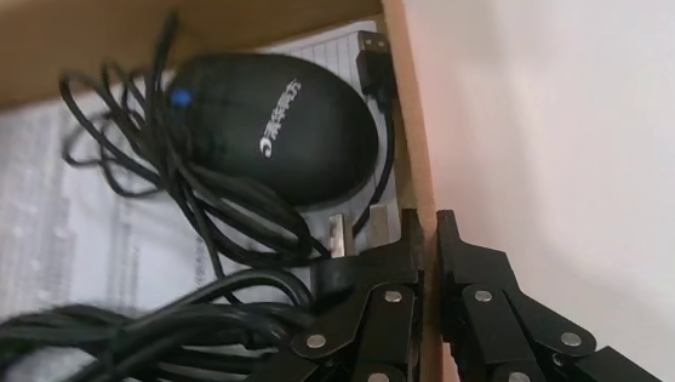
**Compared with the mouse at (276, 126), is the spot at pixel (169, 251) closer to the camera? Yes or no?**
No

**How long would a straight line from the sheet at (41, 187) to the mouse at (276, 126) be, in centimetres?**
About 13.5cm, straight-line.

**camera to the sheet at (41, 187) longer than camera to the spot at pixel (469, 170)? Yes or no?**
Yes

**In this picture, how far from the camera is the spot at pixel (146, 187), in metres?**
Around 0.243m.

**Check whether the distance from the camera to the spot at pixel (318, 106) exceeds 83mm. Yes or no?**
Yes

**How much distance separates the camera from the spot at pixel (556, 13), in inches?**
That's 8.5in.

